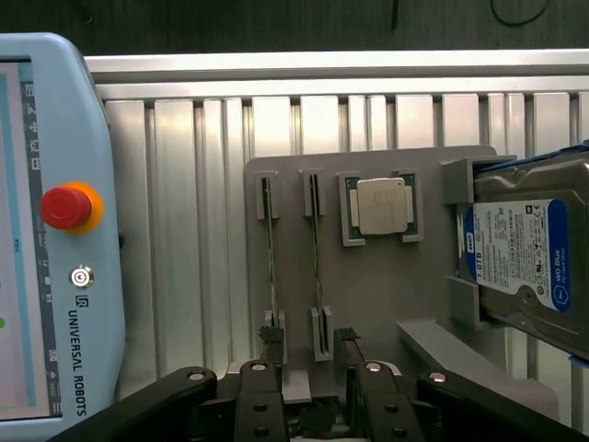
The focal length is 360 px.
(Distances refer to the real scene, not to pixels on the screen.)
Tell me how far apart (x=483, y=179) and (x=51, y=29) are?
4.460 feet

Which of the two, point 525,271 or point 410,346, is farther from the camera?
point 410,346

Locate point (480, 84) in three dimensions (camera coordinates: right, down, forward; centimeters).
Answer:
(15.9, -12.0, 30.5)

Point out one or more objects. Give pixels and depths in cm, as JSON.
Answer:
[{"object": "ram", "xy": [316, 230], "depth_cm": 28.2}, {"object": "grey holder tray", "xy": [386, 295], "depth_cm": 29.7}]

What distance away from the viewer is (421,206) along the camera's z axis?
0.937 ft

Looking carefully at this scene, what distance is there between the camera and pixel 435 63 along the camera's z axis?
303 mm

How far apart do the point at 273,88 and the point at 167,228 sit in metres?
0.14

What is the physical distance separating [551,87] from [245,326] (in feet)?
1.08

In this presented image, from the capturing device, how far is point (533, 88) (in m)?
0.31

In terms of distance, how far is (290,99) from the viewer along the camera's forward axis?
0.991ft

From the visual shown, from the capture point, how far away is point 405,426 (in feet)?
0.25

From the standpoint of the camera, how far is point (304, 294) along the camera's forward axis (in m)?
0.29

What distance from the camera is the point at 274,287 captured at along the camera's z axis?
28.9 centimetres

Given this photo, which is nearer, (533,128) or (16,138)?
(16,138)

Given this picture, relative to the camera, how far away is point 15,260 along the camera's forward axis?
26.2 cm

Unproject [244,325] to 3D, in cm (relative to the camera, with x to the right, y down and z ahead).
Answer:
(-4.1, 8.4, 30.2)

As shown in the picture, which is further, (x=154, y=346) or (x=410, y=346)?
(x=154, y=346)

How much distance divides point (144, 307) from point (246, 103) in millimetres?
189
